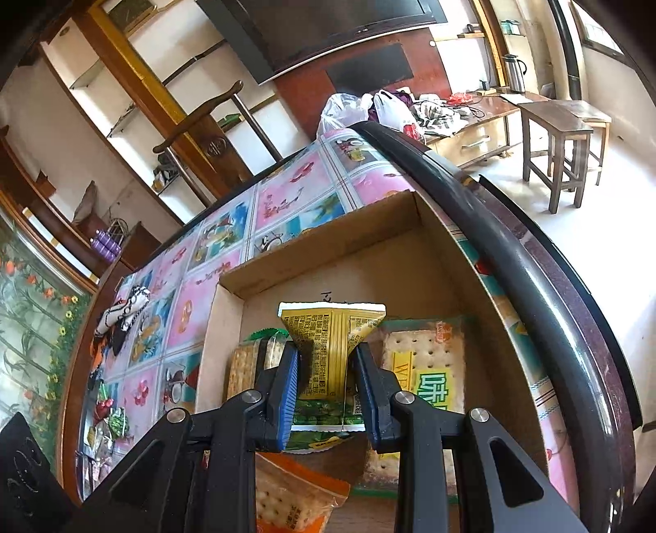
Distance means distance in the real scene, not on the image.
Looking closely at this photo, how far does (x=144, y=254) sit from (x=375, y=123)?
166.3cm

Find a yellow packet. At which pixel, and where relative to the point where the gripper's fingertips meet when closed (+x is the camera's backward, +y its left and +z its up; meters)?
(332,340), offset (0.017, -0.003, 0.010)

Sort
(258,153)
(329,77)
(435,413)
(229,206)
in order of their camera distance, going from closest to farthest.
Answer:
(435,413), (229,206), (329,77), (258,153)

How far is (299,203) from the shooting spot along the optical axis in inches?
13.00

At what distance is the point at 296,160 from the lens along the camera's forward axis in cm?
42.0

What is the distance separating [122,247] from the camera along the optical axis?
1.24 metres

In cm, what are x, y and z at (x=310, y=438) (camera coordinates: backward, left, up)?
(-12.2, 0.7, -8.7)

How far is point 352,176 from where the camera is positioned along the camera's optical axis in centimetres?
29.6

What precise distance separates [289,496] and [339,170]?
1.137 ft

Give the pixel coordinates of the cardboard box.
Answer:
(328, 230)

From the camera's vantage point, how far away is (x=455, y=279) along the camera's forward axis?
0.504ft

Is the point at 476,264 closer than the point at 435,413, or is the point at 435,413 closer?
the point at 435,413

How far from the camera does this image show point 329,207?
288 millimetres

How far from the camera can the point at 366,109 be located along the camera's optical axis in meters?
1.04

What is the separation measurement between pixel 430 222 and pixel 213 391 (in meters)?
0.22

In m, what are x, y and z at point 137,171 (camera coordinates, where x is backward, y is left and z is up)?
(-1.038, 1.055, 0.632)

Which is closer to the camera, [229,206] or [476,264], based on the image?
[476,264]

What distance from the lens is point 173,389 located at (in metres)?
0.24

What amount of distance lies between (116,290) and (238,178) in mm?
1048
